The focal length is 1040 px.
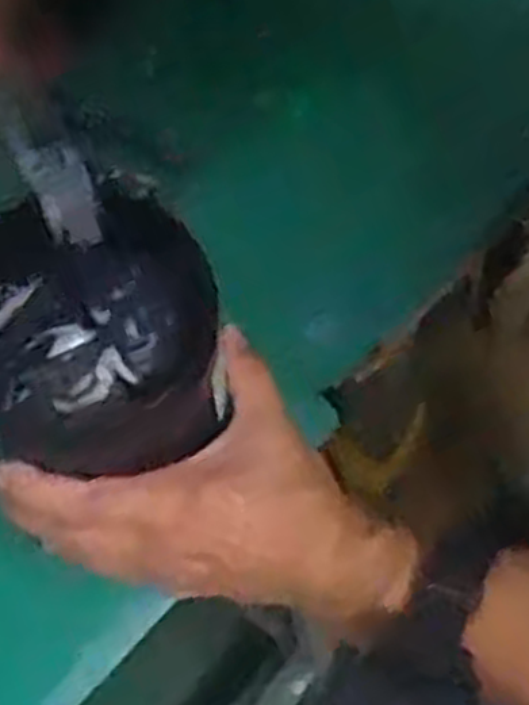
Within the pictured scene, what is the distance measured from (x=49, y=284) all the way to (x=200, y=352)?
0.309 ft

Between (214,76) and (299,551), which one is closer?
(299,551)

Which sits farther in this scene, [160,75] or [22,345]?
[160,75]

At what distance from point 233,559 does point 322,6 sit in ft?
1.635

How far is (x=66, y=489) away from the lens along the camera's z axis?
44.0cm

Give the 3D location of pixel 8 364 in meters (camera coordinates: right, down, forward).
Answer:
(-0.120, 0.005, 0.504)

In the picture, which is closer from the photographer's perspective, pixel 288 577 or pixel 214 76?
pixel 288 577

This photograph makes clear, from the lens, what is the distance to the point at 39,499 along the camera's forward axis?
444mm

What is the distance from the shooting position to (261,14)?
77.9cm

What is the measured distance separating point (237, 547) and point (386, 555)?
0.212ft

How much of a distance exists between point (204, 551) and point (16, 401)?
0.115 m

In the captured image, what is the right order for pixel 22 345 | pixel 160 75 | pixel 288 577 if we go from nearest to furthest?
pixel 288 577 < pixel 22 345 < pixel 160 75

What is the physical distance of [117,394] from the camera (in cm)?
47.5

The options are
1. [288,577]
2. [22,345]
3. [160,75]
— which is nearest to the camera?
[288,577]

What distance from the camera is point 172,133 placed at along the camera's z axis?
79.3 cm

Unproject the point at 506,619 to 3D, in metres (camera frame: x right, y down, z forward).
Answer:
(0.093, 0.102, 0.397)

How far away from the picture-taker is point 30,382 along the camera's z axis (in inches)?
19.55

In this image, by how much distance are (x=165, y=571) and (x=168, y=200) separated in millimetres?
411

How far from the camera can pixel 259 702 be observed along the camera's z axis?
1.092 meters

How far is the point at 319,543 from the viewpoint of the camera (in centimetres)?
45.8

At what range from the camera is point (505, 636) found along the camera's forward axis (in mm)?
397

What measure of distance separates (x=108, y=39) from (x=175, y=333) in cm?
34.9

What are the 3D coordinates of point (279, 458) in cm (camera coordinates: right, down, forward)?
(0.7, 4.7, 47.2)
